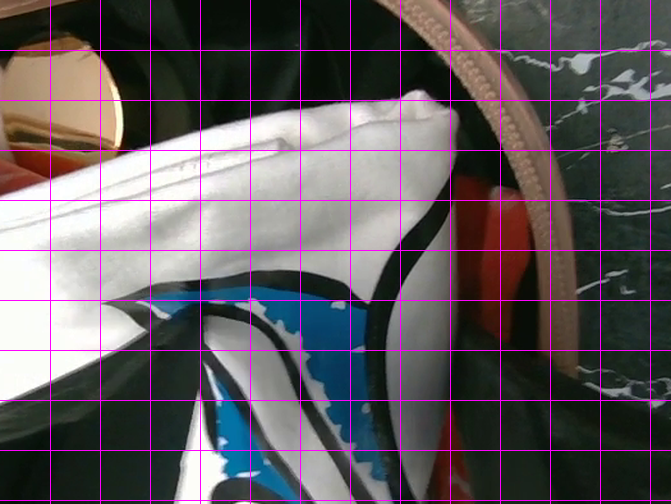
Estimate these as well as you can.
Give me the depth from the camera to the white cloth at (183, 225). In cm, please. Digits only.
11.1
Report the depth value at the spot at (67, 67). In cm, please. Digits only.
17.8
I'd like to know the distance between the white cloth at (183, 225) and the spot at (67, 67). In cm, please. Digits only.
10.3
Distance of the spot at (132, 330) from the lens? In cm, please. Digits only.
13.9
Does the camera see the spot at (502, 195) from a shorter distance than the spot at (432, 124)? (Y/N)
N
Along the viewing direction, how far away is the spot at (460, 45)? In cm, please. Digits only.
10.1
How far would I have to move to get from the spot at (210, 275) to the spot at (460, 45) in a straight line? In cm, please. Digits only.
6.8
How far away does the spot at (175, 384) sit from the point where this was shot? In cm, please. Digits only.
13.1
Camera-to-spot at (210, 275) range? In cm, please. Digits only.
11.9
